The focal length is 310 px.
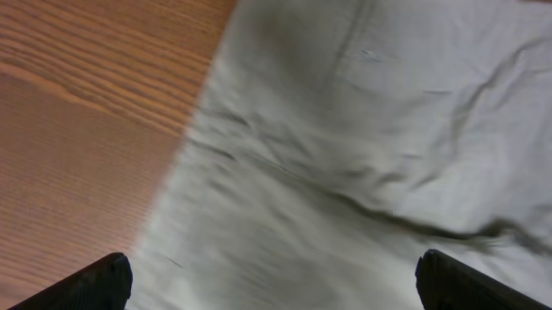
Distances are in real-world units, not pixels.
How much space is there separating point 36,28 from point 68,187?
0.485ft

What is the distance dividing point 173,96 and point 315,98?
0.14 m

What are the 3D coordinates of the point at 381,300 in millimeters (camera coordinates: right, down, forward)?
(111, 153, 319)

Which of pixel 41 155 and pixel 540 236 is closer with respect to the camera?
pixel 41 155

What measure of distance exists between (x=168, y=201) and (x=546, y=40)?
421 mm

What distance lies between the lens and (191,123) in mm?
292

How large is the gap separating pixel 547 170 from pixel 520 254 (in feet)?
0.32

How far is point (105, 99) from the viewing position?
28.4 cm

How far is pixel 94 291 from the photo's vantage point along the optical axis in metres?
0.08

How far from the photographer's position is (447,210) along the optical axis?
12.59 inches

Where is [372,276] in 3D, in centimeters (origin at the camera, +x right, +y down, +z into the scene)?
(10.0, 12.7, 31.7)

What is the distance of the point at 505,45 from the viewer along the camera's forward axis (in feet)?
1.04

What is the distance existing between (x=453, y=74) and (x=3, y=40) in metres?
0.43

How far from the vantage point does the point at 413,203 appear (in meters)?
0.32

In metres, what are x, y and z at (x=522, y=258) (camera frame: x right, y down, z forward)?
(0.269, 0.113, 0.330)

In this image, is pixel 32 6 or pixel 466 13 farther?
pixel 466 13

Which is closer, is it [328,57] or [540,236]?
[328,57]

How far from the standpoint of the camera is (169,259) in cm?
29.7

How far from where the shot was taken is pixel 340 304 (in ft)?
1.03

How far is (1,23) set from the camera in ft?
0.90

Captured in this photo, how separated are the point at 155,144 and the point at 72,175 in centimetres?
8.4
